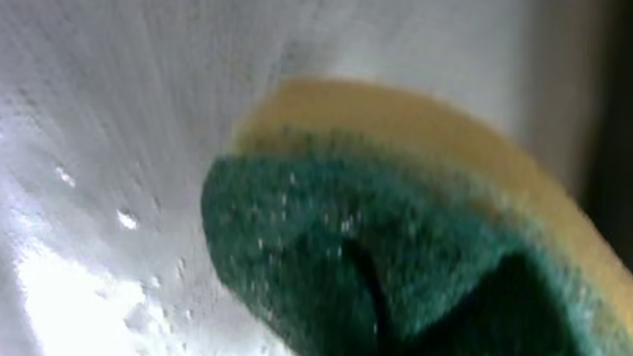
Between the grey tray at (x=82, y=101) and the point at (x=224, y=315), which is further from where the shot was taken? the point at (x=224, y=315)
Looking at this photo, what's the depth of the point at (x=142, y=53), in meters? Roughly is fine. 0.12 m
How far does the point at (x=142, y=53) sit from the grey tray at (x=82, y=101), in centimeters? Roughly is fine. 2 cm
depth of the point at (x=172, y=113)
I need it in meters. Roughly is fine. 0.13 m
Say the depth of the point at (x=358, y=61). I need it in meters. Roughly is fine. 0.12 m
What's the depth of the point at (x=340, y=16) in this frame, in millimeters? 115 mm
